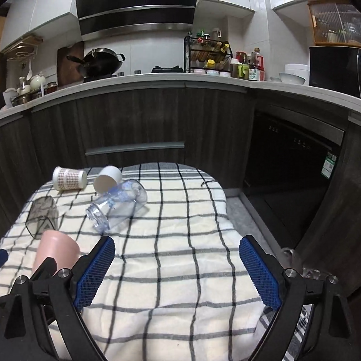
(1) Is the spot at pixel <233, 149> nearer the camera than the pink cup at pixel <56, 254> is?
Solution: no
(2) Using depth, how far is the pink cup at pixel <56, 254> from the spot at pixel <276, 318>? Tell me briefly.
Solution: approx 0.254 m
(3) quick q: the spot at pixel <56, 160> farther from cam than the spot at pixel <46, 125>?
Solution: yes
